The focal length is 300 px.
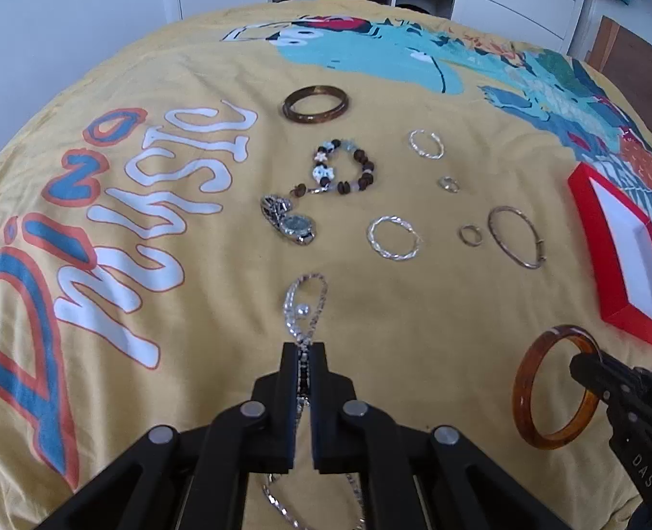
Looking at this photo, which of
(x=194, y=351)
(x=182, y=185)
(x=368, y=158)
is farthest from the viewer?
(x=368, y=158)

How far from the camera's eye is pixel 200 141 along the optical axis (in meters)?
0.251

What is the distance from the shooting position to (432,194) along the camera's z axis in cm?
24.0

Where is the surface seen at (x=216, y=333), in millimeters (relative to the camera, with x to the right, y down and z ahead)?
(-61, 38, 155)

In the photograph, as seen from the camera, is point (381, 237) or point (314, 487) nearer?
point (314, 487)

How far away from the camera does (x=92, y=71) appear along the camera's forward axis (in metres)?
0.465

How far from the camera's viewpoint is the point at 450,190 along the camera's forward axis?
0.808 feet

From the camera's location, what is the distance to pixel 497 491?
0.042 metres

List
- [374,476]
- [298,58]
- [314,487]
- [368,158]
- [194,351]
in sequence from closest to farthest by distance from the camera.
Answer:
[374,476] < [314,487] < [194,351] < [368,158] < [298,58]

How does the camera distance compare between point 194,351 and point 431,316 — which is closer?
point 194,351

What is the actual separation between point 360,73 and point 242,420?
1.425 feet

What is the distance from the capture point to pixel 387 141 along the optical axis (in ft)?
0.898

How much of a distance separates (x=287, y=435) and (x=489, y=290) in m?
0.184

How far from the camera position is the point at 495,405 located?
14.7 cm

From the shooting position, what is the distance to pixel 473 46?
61.9cm

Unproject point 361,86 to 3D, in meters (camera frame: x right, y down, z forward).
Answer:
(0.049, -0.231, 0.332)

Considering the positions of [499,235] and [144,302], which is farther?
[499,235]

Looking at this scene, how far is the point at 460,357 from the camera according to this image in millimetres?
164

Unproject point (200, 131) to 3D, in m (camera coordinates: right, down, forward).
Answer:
(-0.125, -0.137, 0.259)

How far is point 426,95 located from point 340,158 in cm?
20.1

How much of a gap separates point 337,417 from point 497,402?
139 mm

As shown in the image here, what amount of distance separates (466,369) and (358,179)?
0.169m

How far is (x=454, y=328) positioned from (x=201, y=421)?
0.517 feet
